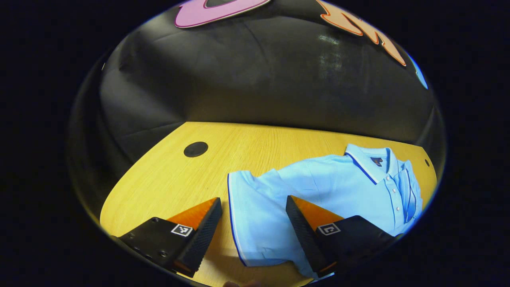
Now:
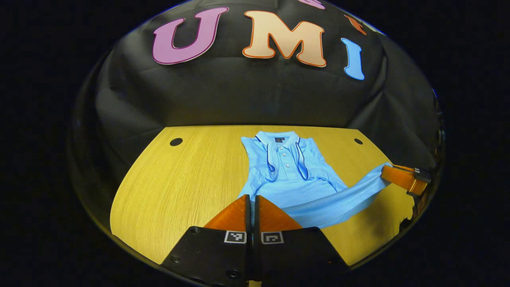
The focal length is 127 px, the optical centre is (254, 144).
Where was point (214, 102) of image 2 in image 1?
[277, 83]
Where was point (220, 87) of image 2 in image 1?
[291, 57]
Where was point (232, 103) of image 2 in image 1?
[308, 88]
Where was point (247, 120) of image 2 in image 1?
[325, 123]
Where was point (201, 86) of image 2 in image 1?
[254, 52]
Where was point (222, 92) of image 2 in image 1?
[293, 67]
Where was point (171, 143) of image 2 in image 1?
[187, 151]
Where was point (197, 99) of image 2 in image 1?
[244, 74]
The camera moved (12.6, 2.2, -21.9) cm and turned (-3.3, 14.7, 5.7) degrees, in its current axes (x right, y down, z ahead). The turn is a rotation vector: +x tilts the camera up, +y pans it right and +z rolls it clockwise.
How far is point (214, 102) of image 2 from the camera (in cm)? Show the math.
Match in image 1: (277, 83)
Lens distortion: too large to triangulate
Depth ≈ 45.4 cm
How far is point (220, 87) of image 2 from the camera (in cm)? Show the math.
Match in image 1: (291, 57)
Lens distortion: too large to triangulate
Depth ≈ 40.6 cm
